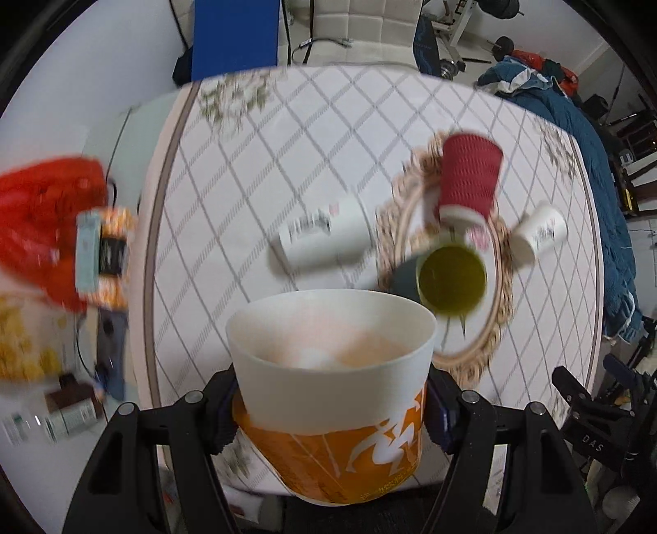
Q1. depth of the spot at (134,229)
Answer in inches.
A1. Around 10.4 in.

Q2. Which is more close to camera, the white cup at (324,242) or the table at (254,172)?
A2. Looks like the white cup.

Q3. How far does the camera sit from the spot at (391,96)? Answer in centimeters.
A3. I'd say 30.6 cm.

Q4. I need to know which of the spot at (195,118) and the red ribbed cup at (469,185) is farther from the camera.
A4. That's the spot at (195,118).

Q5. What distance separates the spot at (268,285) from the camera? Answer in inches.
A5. Depth: 11.3 in.

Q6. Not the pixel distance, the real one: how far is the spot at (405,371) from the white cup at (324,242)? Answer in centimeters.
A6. About 18.1 cm.

